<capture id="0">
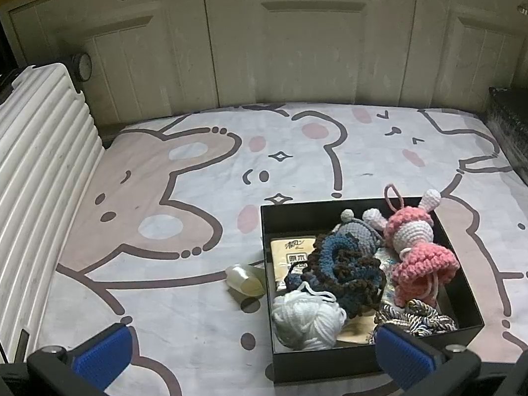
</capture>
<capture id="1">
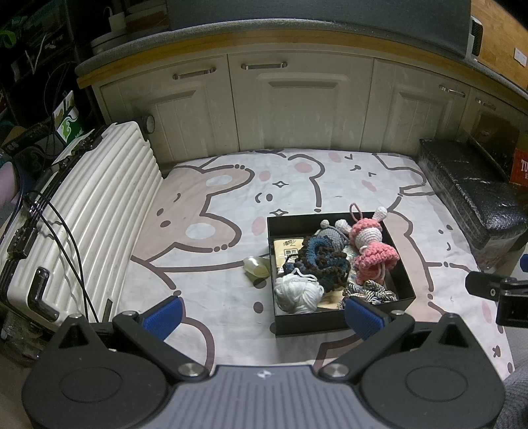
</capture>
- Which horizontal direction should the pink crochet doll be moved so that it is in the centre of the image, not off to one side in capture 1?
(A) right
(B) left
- (B) left
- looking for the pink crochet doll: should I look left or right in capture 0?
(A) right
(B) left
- (A) right
